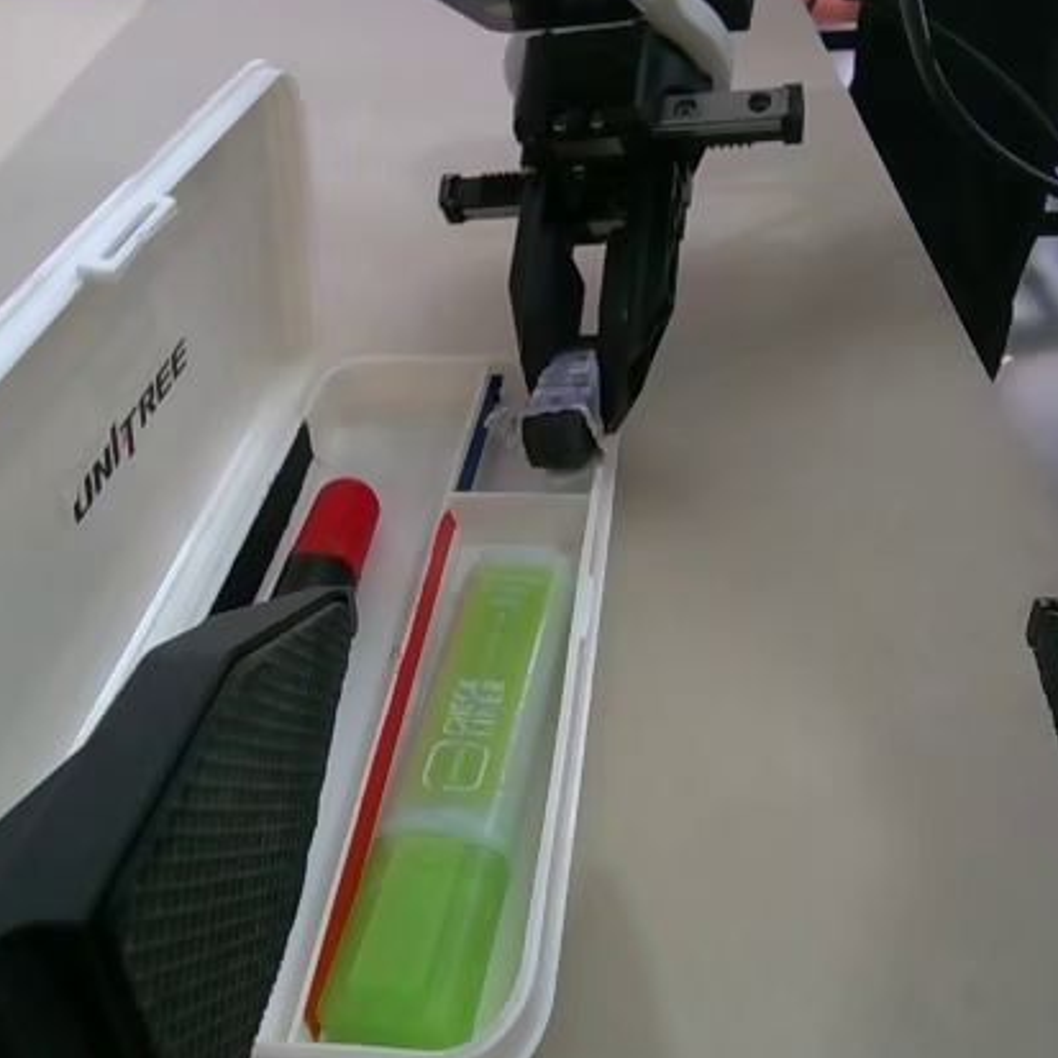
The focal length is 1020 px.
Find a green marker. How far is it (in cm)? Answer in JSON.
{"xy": [464, 780], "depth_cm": 19.6}
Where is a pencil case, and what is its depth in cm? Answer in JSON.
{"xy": [116, 423], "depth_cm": 19.4}
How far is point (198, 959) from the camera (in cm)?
6.6
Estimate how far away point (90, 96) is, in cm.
49.3
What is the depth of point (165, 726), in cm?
6.8
